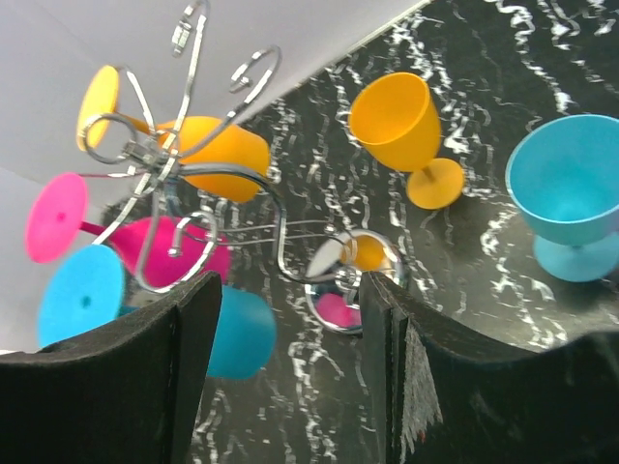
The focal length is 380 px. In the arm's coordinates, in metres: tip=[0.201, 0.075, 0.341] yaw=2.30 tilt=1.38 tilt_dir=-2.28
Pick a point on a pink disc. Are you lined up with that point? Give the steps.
Pink disc: at (56, 217)
Going straight down, the gripper lands at: (479, 363)
Gap right in the image ≈ -0.229 m
Gap up in the image ≈ 0.097 m
Image right, in the arm's axes = (cos(yaw), sin(yaw)) = (cos(2.30), sin(2.30)) = (-0.666, 0.746)
Image up, in the arm's axes = (-sin(yaw), cos(yaw)) = (-0.746, -0.666)
Move = gap right × image right + gap up × image up = -0.229 × (-0.666, 0.746) + 0.097 × (-0.746, -0.666) = (0.080, -0.235) m
Target = tip + move = (0.201, 0.075) + (0.080, -0.235) = (0.281, -0.160) m
Distance to move = √(0.080² + (-0.235)²) = 0.248 m
Lined up (within 0.02 m)? 0.248 ≥ 0.02, so no
